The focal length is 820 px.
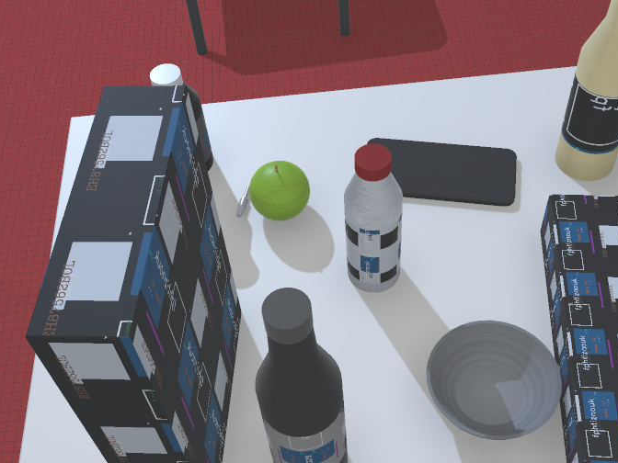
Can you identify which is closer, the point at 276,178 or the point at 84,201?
the point at 84,201

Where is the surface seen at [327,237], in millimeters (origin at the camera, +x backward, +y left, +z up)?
(-812, -19, -6)

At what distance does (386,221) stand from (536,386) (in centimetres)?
18.7

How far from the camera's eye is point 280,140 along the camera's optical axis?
901 millimetres

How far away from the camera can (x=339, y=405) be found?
0.564 m

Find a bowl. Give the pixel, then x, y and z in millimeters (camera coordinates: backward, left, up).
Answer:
(494, 379), at (-699, -159, -127)

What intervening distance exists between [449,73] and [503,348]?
4.696 feet

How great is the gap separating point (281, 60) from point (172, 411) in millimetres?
1694

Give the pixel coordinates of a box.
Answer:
(142,287)

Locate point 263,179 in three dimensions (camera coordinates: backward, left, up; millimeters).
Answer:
(-794, 44, 51)

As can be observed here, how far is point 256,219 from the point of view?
0.833m

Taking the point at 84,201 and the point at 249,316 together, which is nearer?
the point at 84,201

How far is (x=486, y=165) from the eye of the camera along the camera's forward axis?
0.846m

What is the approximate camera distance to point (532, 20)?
2143 mm

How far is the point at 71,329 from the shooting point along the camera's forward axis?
0.430m

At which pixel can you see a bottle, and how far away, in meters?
(299, 386), 0.526 meters

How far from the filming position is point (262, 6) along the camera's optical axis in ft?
7.404

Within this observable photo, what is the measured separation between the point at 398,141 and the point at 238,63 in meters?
1.312

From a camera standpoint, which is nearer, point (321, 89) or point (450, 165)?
point (450, 165)

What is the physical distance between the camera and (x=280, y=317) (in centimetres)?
48.5
